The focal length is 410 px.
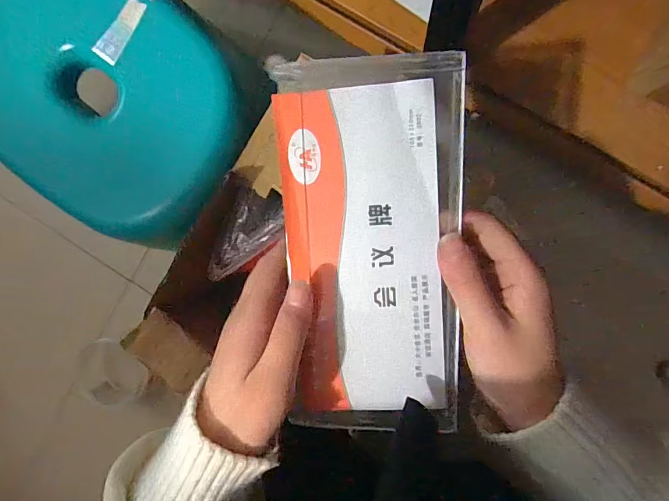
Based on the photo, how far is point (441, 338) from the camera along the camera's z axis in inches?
9.46

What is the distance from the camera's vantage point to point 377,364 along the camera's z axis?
248mm

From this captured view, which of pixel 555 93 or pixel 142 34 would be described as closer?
pixel 142 34

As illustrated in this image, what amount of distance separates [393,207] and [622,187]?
0.351 meters

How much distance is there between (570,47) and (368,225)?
12.50 inches

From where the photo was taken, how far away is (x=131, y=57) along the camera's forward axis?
1.169 ft

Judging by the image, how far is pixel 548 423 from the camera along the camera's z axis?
8.61 inches

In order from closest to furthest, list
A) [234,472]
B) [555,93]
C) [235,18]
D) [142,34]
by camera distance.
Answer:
[234,472], [142,34], [555,93], [235,18]

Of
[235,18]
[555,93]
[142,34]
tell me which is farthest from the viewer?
[235,18]

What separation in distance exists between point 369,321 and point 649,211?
37.8 cm

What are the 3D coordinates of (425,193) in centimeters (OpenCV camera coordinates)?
(5.0, -3.1, 22.7)

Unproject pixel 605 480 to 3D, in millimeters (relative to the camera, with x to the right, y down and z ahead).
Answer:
(148, 126, 225)

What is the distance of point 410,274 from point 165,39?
29.6cm

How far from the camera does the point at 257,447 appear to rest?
210 millimetres

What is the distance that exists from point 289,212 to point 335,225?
0.027 meters

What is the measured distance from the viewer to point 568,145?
1.422ft

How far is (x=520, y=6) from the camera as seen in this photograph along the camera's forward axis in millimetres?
412

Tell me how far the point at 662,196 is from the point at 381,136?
367 millimetres

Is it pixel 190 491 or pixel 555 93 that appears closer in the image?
pixel 190 491

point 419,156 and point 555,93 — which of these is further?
point 555,93

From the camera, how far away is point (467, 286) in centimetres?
22.0

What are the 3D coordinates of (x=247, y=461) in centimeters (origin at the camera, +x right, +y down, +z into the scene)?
(-4.4, 10.6, 20.8)

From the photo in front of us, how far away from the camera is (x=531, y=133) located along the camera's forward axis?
44.9 cm
